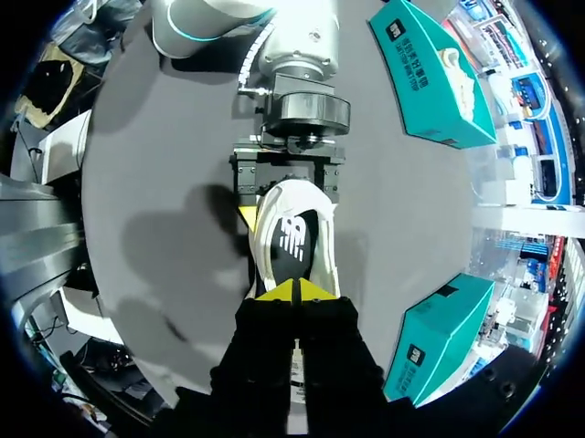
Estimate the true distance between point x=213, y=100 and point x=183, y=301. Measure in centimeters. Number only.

30.1

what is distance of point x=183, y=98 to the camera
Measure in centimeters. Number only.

21.8

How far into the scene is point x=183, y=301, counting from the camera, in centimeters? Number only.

22.9

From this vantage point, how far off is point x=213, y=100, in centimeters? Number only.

23.2

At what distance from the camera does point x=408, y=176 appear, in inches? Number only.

13.3

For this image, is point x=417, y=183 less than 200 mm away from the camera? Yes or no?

No.

